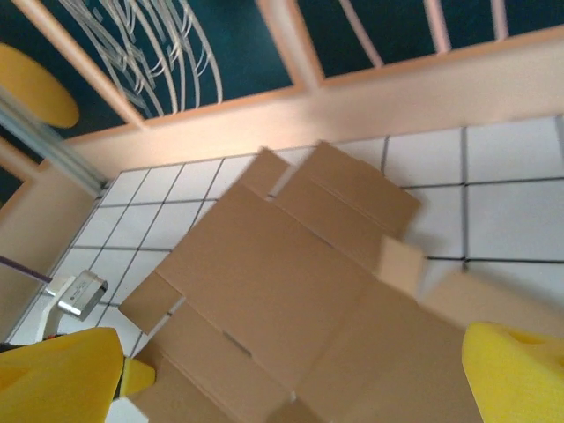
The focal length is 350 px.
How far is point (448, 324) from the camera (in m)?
0.327
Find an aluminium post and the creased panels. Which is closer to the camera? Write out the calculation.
Aluminium post: pixel (43, 132), depth ~ 72.5 cm
Creased panels: pixel (291, 291), depth ~ 37.1 cm
Depths: 37.1 < 72.5
Closer: creased panels
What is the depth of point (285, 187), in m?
0.410
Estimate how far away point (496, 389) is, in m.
0.079
